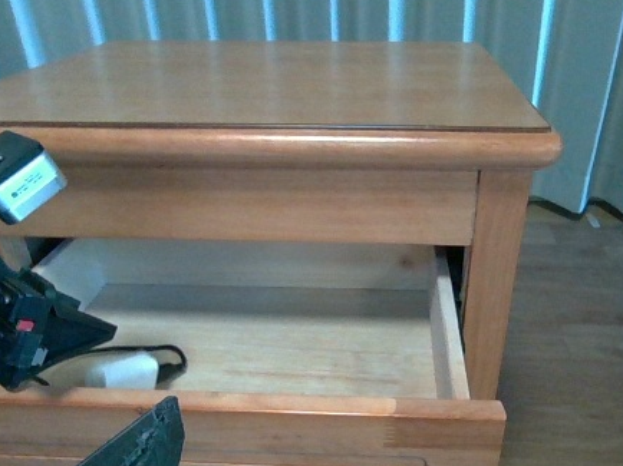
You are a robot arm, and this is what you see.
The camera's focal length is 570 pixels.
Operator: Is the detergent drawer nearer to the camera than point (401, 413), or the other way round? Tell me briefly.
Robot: I can't see the detergent drawer here.
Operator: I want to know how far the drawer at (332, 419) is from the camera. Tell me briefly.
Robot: I'd estimate 28.2 centimetres.
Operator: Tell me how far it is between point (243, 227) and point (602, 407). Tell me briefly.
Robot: 66.1 centimetres or so.
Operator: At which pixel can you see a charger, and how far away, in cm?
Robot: (116, 372), 44.8 centimetres
